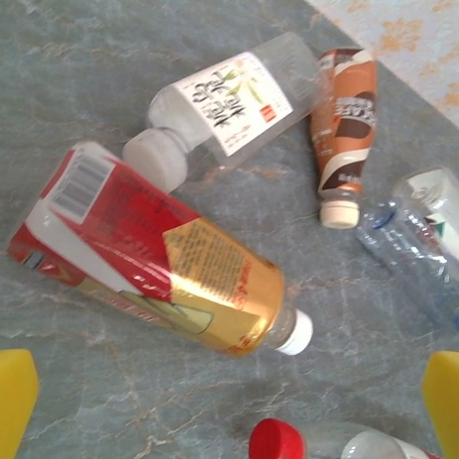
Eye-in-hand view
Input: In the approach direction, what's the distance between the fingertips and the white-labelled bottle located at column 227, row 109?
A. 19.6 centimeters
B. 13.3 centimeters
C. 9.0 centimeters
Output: A
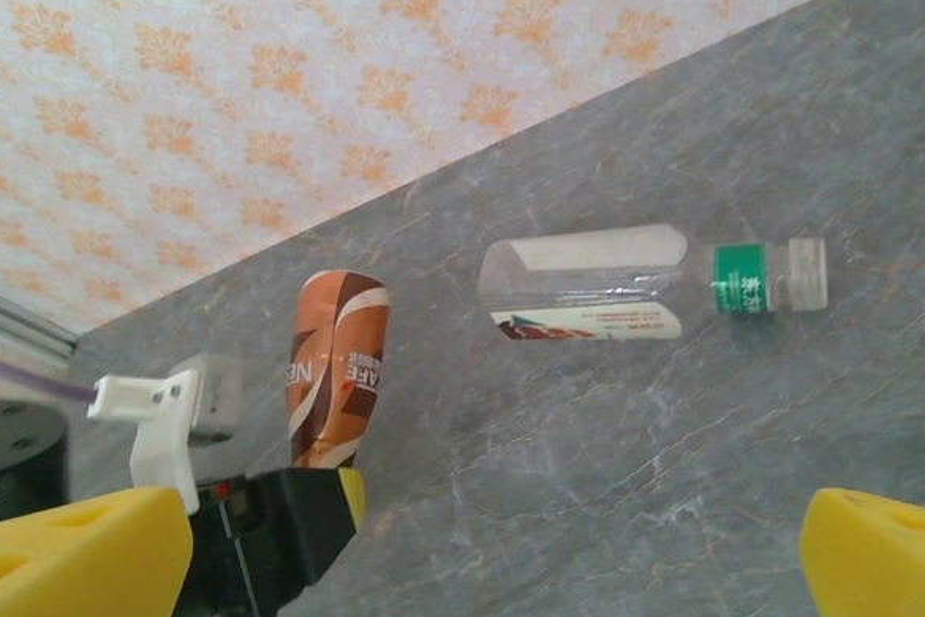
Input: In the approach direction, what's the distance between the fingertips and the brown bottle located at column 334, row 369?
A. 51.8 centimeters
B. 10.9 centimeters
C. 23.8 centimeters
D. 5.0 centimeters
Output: C
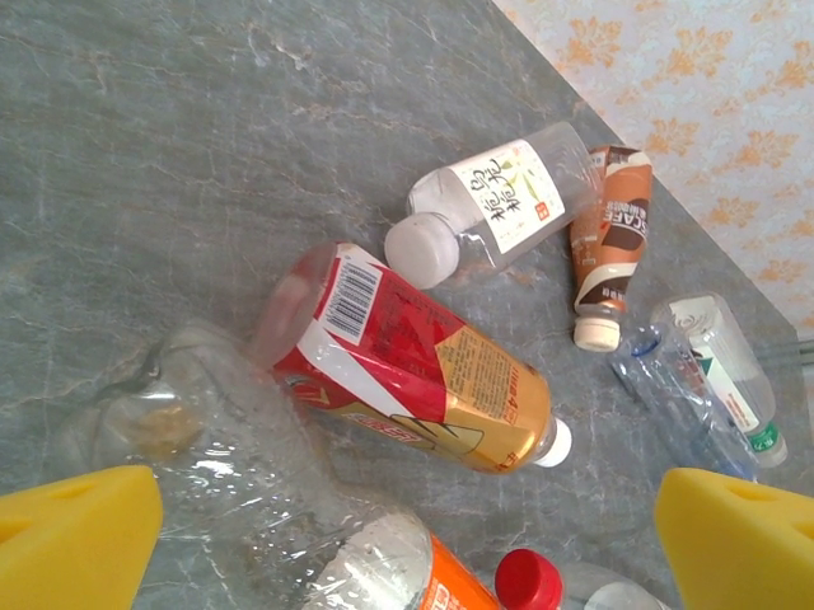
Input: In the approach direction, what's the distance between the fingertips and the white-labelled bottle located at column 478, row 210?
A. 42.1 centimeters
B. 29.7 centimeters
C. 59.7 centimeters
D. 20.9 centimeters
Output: D
